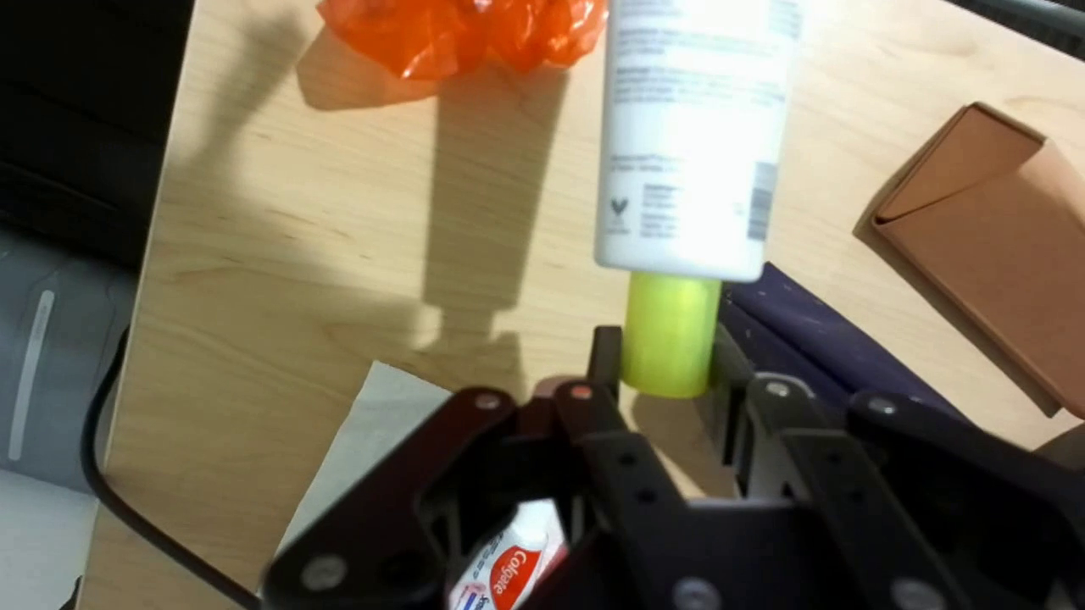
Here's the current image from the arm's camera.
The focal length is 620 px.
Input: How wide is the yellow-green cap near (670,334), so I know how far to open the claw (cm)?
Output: 2.2
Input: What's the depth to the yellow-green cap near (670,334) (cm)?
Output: 15.1
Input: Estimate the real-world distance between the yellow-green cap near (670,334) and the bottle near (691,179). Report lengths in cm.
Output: 3.7
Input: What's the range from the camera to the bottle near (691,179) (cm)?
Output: 14.0
